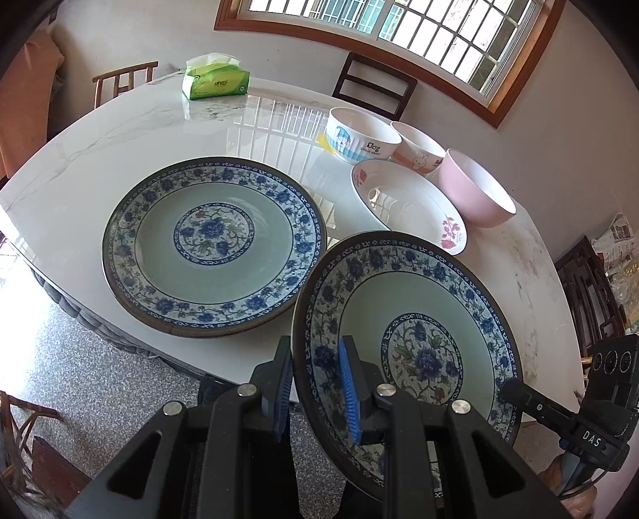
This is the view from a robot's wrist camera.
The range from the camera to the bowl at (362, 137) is 28.9 cm.
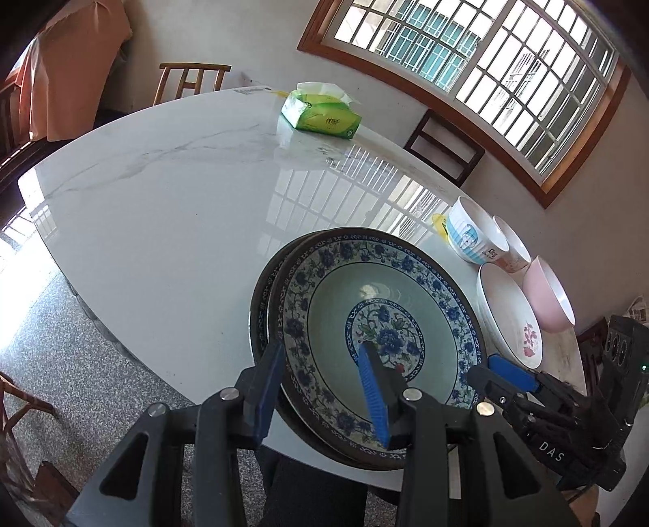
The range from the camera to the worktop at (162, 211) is 18.7 cm.
